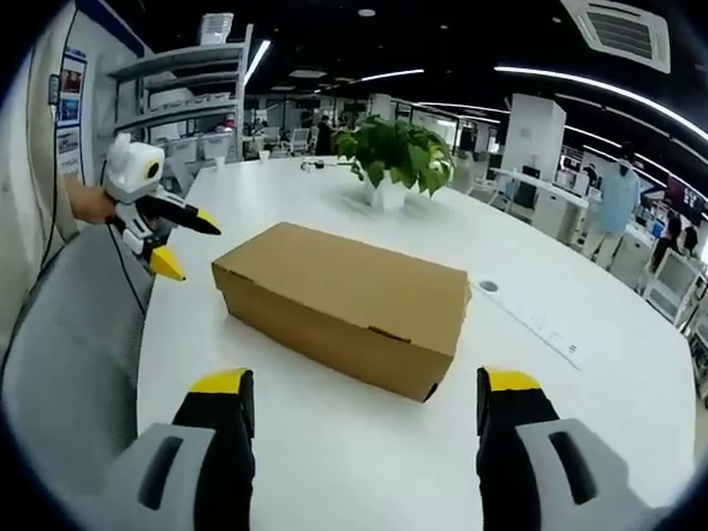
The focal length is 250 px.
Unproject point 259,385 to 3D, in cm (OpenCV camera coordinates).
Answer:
(-10.8, 13.4, 24.9)

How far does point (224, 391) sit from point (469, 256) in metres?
0.567

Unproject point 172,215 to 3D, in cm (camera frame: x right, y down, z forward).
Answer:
(-25.8, -6.9, 28.7)

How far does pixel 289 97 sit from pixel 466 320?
6.987 m

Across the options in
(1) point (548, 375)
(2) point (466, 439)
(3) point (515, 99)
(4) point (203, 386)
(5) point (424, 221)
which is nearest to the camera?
(4) point (203, 386)

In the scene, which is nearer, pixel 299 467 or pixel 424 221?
pixel 299 467

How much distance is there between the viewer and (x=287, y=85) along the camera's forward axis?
522.0cm

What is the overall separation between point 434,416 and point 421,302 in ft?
0.420

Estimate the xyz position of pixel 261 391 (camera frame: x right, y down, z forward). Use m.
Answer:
(-0.103, 0.139, 0.243)

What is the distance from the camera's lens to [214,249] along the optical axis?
0.496m

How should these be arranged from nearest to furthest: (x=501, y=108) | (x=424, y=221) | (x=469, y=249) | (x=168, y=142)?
(x=469, y=249)
(x=424, y=221)
(x=168, y=142)
(x=501, y=108)

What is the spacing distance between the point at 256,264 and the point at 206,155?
2253 mm

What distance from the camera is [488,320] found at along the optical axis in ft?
1.191

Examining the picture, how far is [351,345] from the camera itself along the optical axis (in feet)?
0.779

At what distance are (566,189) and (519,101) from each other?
2102 mm

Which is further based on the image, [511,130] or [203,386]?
[511,130]

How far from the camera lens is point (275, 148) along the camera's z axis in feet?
16.458

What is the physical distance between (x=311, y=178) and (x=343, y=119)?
5661mm

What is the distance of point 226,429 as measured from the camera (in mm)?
63

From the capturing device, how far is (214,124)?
12.823ft

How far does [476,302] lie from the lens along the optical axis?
1.323 ft

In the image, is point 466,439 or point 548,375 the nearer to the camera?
point 466,439

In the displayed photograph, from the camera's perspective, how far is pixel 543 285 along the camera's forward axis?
17.96 inches
